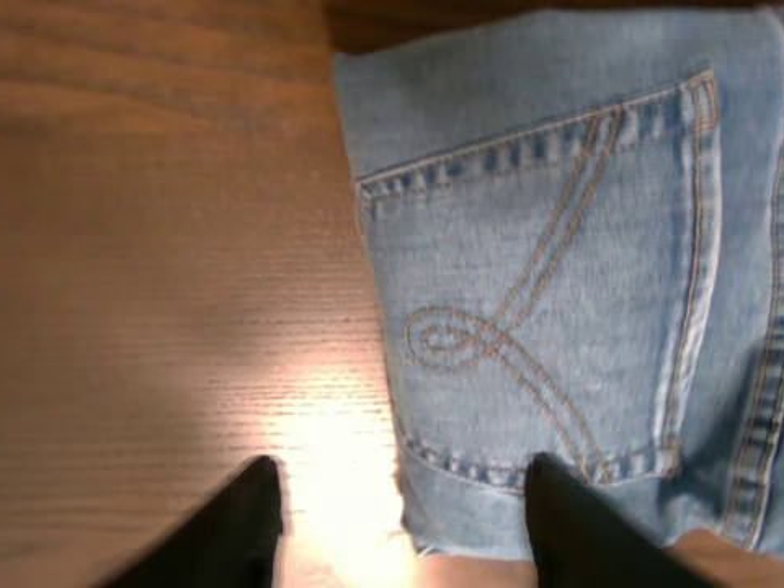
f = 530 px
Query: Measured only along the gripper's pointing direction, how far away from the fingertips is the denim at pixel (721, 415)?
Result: 5.4 in.
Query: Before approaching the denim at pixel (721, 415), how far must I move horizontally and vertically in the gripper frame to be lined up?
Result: 6.2 in to the right / 3.8 in down.
